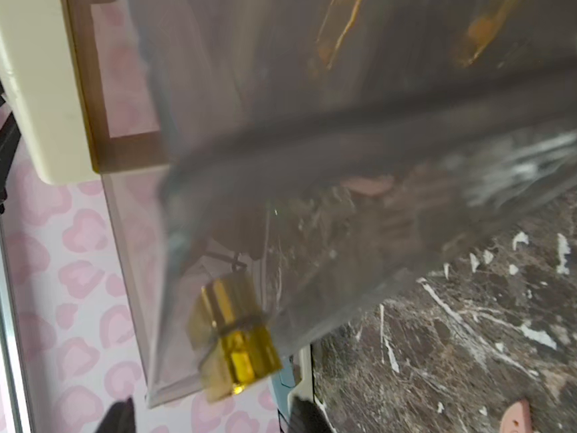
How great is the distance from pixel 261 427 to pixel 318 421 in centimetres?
74.7

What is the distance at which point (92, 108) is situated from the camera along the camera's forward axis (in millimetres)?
183

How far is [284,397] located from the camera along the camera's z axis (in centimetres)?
61.5

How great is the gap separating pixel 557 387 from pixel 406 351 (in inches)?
5.38

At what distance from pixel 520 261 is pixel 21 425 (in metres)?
0.64

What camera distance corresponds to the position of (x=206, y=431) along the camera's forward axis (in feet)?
2.43

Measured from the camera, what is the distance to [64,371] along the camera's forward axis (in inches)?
25.13

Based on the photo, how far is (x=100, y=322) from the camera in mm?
648

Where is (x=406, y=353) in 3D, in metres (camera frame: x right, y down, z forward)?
(0.094, 0.105, 0.416)

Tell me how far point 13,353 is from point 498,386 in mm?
569

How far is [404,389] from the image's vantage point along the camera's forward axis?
0.43 m

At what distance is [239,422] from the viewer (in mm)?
762

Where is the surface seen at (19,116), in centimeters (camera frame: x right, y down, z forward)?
(-11.4, -3.9, 17.0)

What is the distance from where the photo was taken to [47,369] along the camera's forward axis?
62.8 centimetres

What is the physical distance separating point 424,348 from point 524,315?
10.6cm

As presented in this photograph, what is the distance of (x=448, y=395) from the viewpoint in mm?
376

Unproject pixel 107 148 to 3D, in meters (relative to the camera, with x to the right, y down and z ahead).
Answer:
(-0.090, -0.031, 0.208)
